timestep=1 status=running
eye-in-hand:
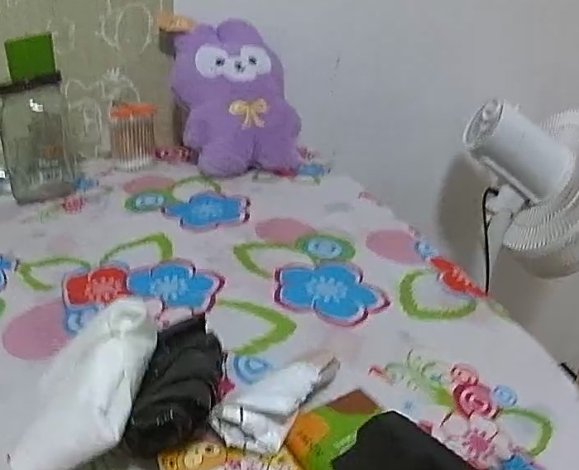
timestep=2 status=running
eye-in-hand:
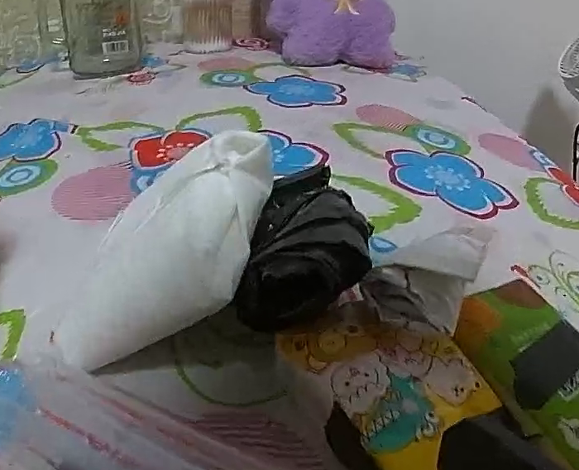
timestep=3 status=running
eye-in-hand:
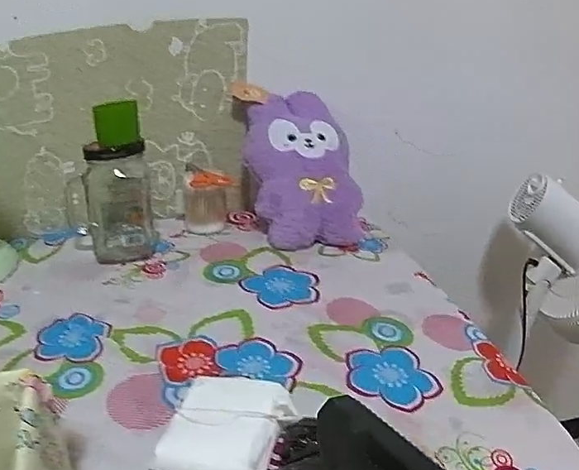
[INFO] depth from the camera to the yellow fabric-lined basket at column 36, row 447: 196 mm
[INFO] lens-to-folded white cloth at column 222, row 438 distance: 300 mm
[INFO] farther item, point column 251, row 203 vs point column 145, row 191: point column 251, row 203
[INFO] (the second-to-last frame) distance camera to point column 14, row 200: 258 mm
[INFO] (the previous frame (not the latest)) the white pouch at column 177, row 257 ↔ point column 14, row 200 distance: 172 mm
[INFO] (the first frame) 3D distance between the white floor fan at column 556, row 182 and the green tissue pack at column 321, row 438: 642 mm
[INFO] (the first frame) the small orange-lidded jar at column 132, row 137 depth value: 586 mm
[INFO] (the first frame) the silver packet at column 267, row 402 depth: 197 mm
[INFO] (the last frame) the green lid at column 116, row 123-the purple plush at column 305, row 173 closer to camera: the green lid
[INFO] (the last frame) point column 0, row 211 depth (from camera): 645 mm
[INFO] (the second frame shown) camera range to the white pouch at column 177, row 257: 139 mm
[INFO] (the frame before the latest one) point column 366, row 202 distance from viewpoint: 267 mm
